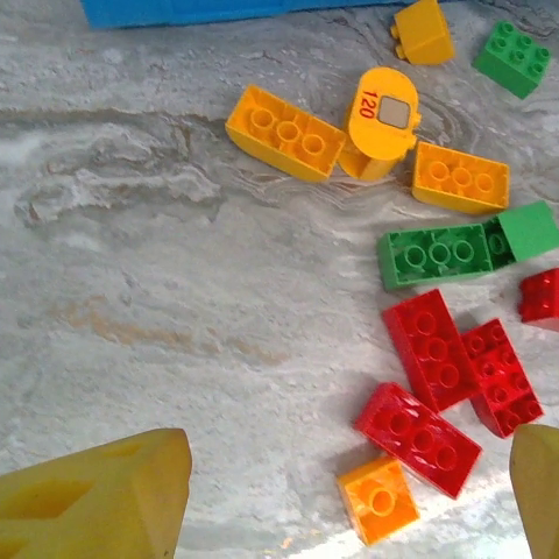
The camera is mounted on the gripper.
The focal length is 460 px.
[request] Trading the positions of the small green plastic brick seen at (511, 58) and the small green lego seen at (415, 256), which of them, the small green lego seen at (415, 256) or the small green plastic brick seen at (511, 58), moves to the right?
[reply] the small green lego
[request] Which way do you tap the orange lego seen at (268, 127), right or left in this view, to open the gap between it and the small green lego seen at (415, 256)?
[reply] left
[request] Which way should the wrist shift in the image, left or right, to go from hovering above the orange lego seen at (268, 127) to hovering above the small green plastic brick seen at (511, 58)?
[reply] right
